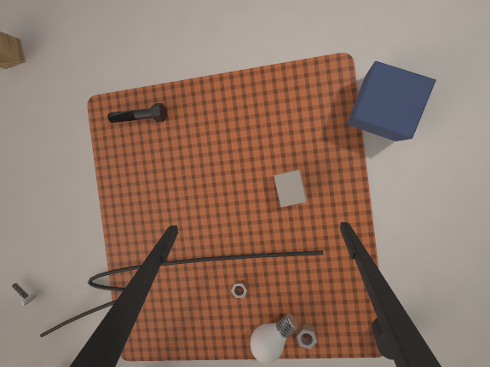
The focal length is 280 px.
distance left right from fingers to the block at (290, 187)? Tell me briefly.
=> 2.7 cm right.
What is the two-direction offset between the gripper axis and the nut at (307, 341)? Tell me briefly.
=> Translate 4.6 cm right and 22.3 cm down.
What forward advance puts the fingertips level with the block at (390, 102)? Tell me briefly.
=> 13.3 cm more.
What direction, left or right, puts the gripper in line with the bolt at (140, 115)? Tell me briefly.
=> That's left.
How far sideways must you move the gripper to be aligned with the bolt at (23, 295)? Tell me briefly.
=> About 30.3 cm left, I think.
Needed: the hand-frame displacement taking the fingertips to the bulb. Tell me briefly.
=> The move is 0.8 cm right, 20.0 cm down and 8.2 cm forward.
